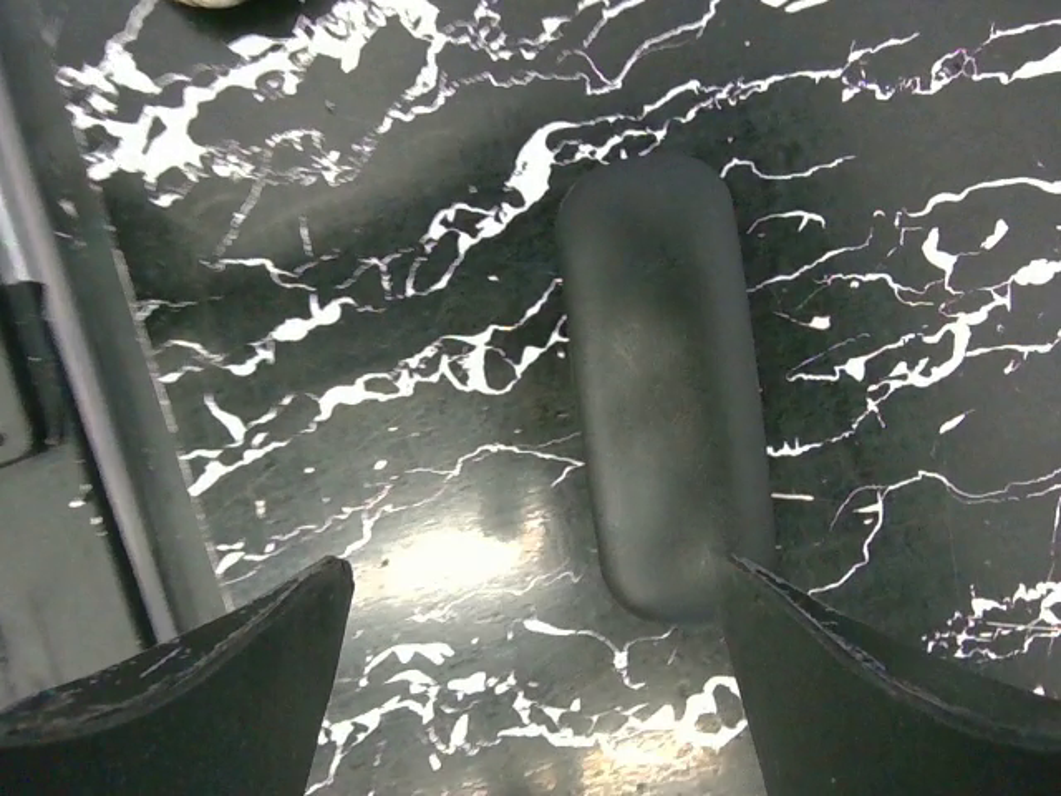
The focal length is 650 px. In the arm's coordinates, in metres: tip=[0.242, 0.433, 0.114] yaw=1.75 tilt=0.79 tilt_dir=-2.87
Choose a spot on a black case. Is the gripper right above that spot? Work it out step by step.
Black case: at (663, 398)
Spot straight below the gripper: (558, 433)
Gap right in the image ≈ 0.038 m
Gap up in the image ≈ 0.014 m
Image right, in the arm's axes = (cos(yaw), sin(yaw)) = (cos(1.75), sin(1.75)) = (-0.178, 0.984)
Image up, in the arm's axes = (-sin(yaw), cos(yaw)) = (-0.984, -0.178)
Move = gap right × image right + gap up × image up = 0.038 × (-0.178, 0.984) + 0.014 × (-0.984, -0.178) = (-0.021, 0.035) m
New position = tip + move = (0.242, 0.433) + (-0.021, 0.035) = (0.221, 0.468) m
Distance to move = √((-0.021)² + 0.035²) = 0.041 m
Lined up (within 0.02 m)? 0.041 ≥ 0.02, so no
